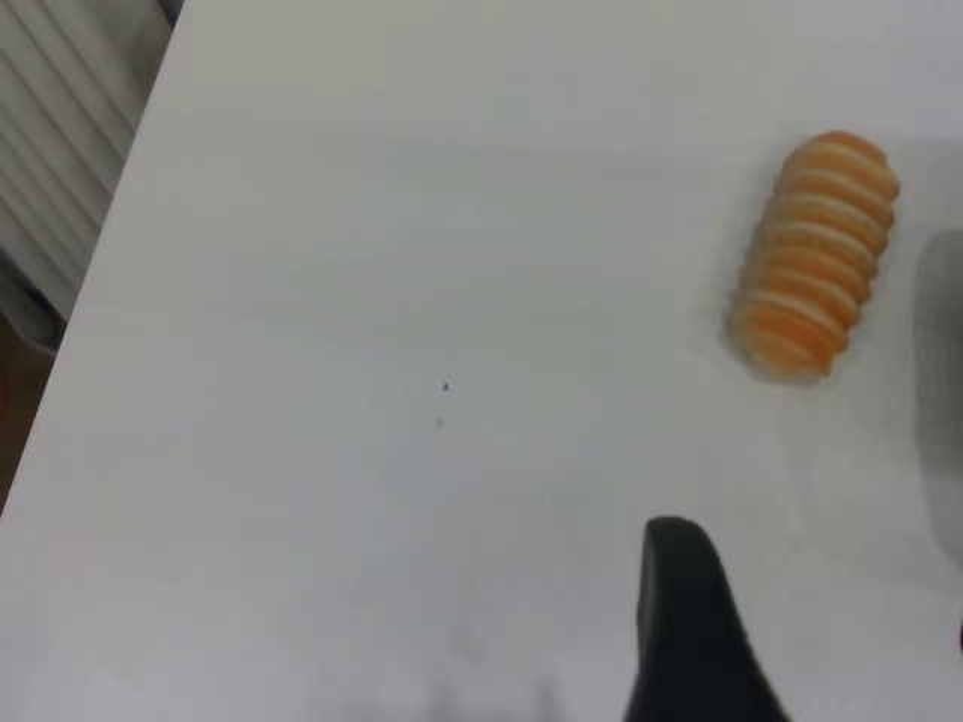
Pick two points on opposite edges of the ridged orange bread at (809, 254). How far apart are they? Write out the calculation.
Real size ≈ 6.1 cm
Edge pixels: (757, 234), (871, 278)
Apparent size = √((871 - 757)² + (278 - 234)²) = 122 px
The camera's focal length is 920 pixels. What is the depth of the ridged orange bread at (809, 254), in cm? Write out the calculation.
Distance = focal length · real size / apparent size = 920 · 6.1 / 122 = 46.0 cm
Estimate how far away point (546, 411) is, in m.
0.484
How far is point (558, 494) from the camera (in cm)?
46.7
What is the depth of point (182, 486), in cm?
47.6
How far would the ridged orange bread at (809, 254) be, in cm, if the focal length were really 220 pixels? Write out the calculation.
Distance = focal length · real size / apparent size = 220 · 6.1 / 122 = 11.0 cm
